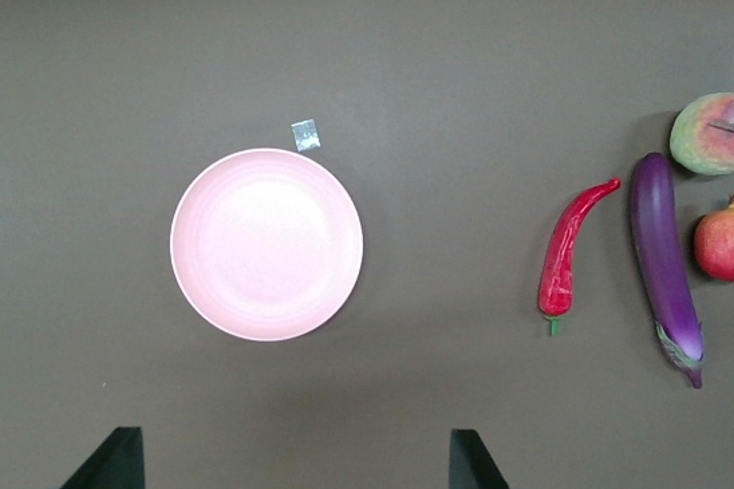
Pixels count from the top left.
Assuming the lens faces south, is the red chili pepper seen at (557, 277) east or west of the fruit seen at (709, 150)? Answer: East
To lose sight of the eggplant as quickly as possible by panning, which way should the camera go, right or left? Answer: Left
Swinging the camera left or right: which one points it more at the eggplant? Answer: Right
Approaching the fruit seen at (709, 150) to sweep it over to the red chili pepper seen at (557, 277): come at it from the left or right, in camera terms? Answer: Right
